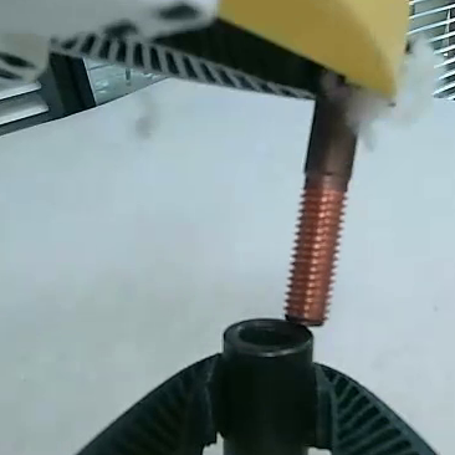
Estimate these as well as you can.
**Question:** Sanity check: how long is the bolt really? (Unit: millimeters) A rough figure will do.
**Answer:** In the real world, the longest dimension of the bolt is about 45 mm.

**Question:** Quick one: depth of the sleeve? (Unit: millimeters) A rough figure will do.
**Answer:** Seen from the camera, the sleeve lies at a depth of 114 mm.

